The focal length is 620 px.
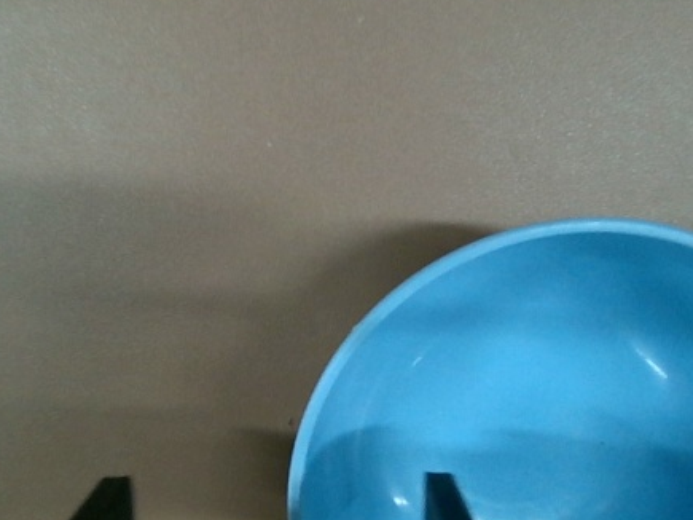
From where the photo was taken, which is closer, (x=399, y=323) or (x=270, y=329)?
(x=399, y=323)

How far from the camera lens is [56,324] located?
0.193m

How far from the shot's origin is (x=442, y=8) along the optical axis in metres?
0.185

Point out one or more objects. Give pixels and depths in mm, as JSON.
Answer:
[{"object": "blue bowl", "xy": [569, 402], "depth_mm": 189}]

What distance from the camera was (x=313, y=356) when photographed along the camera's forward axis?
0.642ft

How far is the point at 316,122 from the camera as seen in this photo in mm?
188

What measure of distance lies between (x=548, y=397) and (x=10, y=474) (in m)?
0.175

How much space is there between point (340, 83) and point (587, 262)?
8.7 centimetres

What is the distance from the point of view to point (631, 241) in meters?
0.146

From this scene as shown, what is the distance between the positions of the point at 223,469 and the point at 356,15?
0.487ft

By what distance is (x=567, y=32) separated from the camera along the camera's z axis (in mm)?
186

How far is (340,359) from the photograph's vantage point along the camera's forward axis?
0.452 feet

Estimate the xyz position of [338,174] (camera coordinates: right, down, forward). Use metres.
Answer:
(-0.003, -0.026, 0.189)

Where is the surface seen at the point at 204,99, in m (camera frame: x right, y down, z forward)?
(-0.043, -0.049, 0.186)

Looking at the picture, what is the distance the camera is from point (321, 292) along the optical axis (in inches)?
7.61

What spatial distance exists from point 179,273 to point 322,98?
70mm
